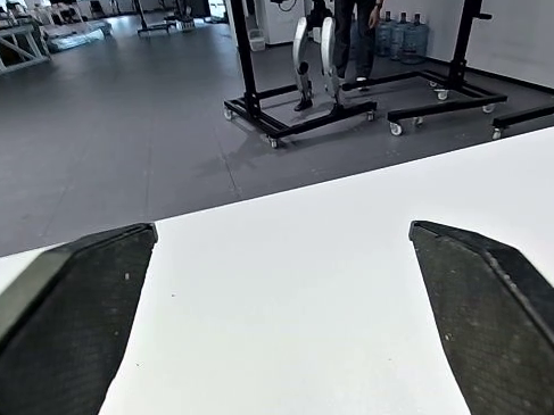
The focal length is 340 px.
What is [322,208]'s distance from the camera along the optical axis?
0.365 meters

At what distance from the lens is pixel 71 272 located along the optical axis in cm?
6.9

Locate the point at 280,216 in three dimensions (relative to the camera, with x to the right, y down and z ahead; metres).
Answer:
(0.004, 0.010, 0.362)

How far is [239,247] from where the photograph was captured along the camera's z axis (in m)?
0.328

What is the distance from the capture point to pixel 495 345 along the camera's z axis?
0.212 ft

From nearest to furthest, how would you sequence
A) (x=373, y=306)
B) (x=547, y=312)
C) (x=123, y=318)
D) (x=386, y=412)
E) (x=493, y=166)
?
(x=547, y=312) < (x=123, y=318) < (x=386, y=412) < (x=373, y=306) < (x=493, y=166)

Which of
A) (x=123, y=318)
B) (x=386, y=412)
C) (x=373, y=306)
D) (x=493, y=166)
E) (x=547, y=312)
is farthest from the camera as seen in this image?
(x=493, y=166)

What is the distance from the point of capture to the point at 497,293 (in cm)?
6.3

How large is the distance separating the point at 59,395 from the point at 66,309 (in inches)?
0.62

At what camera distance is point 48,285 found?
64mm

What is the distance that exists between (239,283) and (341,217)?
0.127 meters

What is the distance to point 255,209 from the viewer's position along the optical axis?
0.379 m

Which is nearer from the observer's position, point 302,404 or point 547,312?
point 547,312

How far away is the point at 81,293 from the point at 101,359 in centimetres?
1.6

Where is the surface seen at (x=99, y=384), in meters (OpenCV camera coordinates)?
(-0.038, 0.038, 0.074)

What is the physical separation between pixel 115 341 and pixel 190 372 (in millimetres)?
169

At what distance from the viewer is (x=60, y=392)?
65 millimetres

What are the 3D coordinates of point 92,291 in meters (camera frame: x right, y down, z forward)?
(-0.040, 0.018, 0.074)

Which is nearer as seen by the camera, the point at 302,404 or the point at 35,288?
the point at 35,288

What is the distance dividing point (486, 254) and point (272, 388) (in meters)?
0.184

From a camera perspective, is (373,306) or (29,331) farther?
(373,306)

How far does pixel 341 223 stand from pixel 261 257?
89 mm

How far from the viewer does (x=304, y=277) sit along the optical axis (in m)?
0.287
